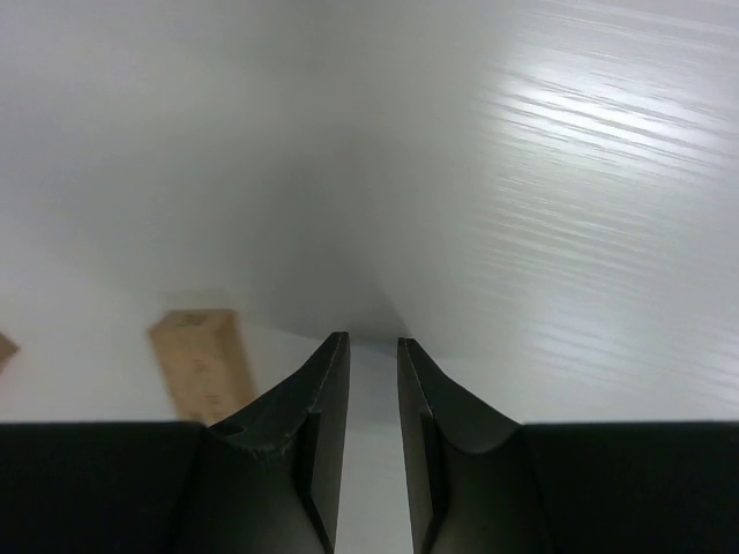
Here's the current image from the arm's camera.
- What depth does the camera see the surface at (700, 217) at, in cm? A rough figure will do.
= 12
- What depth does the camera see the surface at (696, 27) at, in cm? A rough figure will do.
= 10
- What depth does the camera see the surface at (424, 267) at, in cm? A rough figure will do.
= 14
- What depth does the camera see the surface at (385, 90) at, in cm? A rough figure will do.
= 12
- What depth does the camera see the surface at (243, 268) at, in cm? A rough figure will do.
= 15
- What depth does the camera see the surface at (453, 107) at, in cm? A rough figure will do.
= 12
